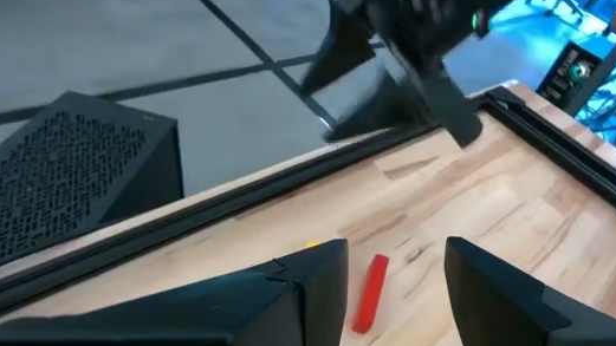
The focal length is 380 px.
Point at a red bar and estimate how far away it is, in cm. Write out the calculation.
Position in the image: (369, 292)
Endpoints: (360, 333), (382, 253)
Apparent size = √((382 − 360)² + (333 − 253)²) = 83 px
Actual size ≈ 8.0 cm
Depth = focal length × actual size / apparent size = 380 × 8.0 / 83 = 36.6 cm
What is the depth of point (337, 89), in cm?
220.8
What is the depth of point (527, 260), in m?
0.472
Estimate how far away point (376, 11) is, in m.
0.267
